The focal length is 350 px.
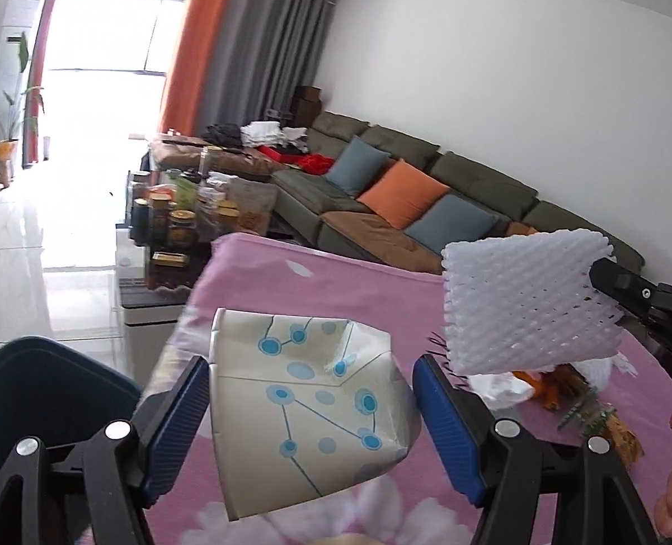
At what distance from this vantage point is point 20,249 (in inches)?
50.20

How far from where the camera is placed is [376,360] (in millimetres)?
111

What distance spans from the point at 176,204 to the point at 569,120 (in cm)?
204.1

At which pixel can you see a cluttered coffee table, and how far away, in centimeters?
[178, 224], 97.7 centimeters

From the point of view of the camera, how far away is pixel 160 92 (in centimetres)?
289.1

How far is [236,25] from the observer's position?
2.796m

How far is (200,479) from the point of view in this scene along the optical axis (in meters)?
0.150

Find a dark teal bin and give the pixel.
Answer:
[28,402]

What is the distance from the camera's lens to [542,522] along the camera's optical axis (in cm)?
16.5

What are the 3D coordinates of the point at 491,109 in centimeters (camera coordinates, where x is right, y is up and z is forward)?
(103.8, 105.8, 190.2)

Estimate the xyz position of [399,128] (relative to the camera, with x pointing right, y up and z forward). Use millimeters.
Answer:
(528, 1158, 2560)

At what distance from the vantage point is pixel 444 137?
87.24 inches

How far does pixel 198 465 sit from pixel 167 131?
3697 mm

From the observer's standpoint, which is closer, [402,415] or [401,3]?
[402,415]

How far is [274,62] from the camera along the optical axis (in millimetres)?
3235

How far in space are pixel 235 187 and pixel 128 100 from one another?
10.856 ft

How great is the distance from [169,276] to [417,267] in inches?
39.93

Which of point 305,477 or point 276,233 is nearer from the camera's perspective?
point 305,477

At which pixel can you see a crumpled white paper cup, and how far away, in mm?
[307, 402], 97 mm

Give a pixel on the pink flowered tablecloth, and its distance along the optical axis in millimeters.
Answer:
[362,291], 400 millimeters

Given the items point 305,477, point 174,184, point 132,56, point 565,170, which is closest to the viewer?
point 305,477
